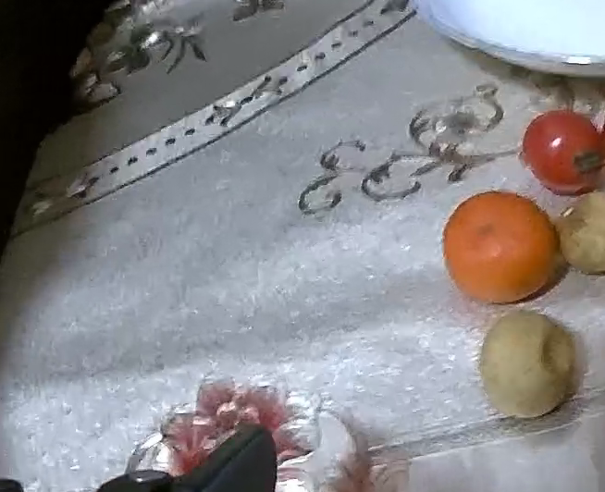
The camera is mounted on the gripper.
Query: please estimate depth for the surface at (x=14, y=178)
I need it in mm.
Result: I'd estimate 349 millimetres.
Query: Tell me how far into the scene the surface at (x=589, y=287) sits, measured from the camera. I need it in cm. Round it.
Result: Depth: 20 centimetres.
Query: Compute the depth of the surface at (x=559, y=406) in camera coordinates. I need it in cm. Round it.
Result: About 18 centimetres from the camera.
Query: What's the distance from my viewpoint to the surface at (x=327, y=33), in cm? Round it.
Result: 34 centimetres.
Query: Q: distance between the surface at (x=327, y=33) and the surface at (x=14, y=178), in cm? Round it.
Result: Somewhere around 18 centimetres.
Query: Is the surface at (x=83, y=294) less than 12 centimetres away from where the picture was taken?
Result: no
